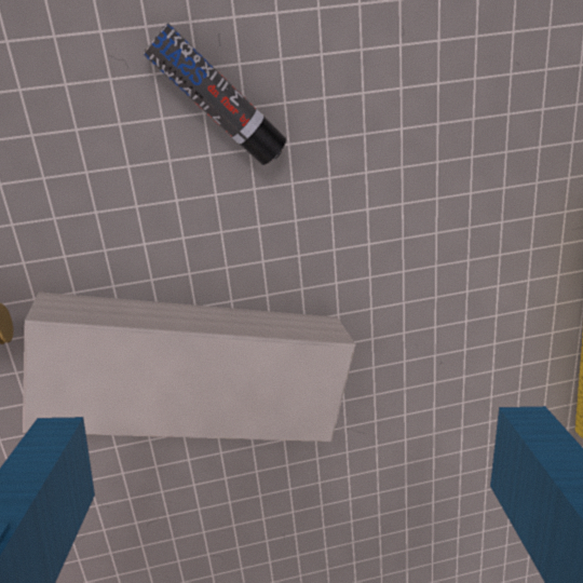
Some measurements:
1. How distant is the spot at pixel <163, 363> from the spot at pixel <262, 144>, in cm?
6.9
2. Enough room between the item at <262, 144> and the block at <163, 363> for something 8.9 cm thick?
No.
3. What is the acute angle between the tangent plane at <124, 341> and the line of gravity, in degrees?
90
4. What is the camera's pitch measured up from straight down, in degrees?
26
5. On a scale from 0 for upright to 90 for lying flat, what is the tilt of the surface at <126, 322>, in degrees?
1
